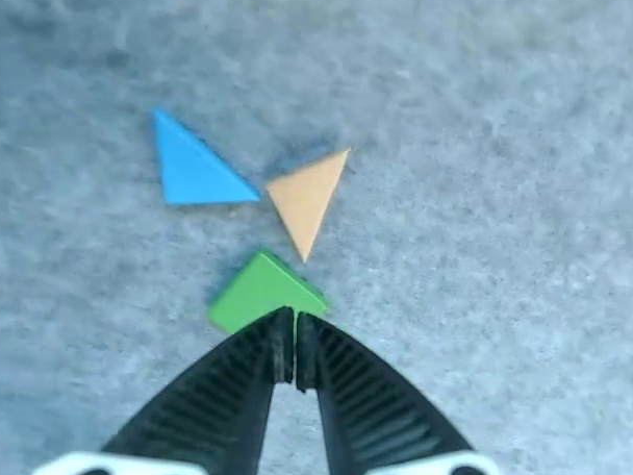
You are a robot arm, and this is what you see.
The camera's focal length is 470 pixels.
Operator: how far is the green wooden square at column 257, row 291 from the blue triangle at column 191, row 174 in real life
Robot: Looks like 51 mm.
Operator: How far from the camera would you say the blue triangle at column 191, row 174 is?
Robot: Roughly 171 mm.
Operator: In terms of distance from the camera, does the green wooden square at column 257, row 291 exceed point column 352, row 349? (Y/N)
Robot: Y
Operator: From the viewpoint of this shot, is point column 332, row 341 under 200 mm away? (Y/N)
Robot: Y
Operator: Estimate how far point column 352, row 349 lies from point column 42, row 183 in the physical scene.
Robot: Around 138 mm.
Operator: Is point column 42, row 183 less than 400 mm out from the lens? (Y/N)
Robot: Y
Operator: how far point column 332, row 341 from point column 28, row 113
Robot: The distance is about 140 mm.
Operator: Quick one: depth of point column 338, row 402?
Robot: Maybe 95 mm.
